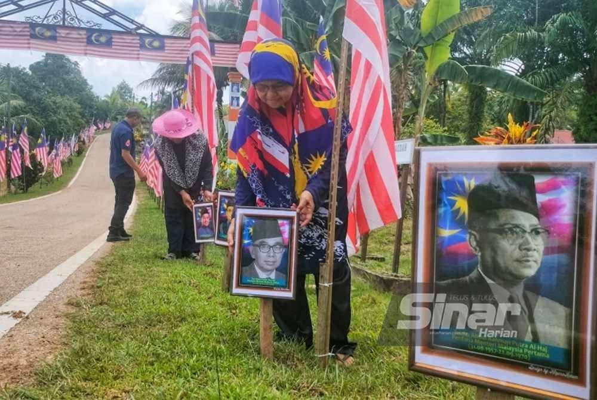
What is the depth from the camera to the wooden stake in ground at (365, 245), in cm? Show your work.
Edges: (365, 233), (363, 261)
Real size across the view ≈ 37.0 cm
Size in pixels = sqrt((365 - 363)^2 + (261 - 233)^2) = 28 px
Focal length ≈ 510 px
Distance from the camera = focal length * real size / size in pixels = 510 * 37.0 / 28 = 673.9 cm
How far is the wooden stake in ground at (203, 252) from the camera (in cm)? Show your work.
Edges: (202, 243), (202, 264)
Real size across the view ≈ 23.7 cm
Size in pixels = 264 - 243 = 21 px
Distance from the camera = focal length * real size / size in pixels = 510 * 23.7 / 21 = 575.6 cm
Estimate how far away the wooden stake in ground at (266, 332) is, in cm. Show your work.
Edges: (265, 298), (266, 359)
Real size across the view ≈ 30.8 cm
Size in pixels = sqrt((266 - 265)^2 + (359 - 298)^2) = 61 px
Distance from the camera = focal length * real size / size in pixels = 510 * 30.8 / 61 = 257.5 cm
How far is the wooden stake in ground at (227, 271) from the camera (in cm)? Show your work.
Edges: (228, 250), (225, 292)
Real size across the view ≈ 34.4 cm
Size in pixels = sqrt((228 - 225)^2 + (292 - 250)^2) = 42 px
Distance from the camera = focal length * real size / size in pixels = 510 * 34.4 / 42 = 417.7 cm
